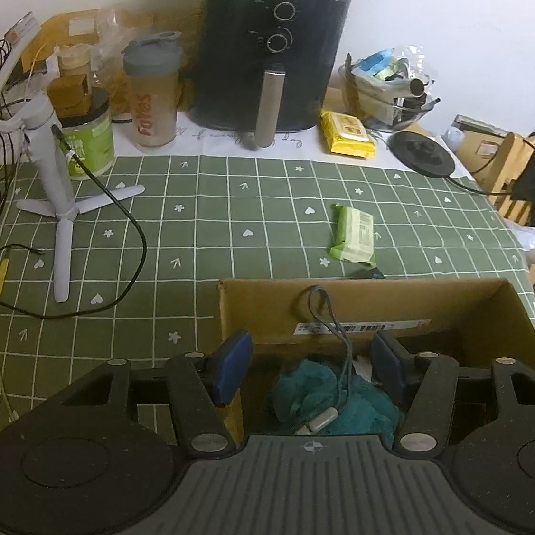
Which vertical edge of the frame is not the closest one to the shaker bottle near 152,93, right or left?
right
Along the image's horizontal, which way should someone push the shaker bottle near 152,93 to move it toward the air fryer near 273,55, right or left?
right
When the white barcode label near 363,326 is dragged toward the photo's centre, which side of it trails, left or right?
right
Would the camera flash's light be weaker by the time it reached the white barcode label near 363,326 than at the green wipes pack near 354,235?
no
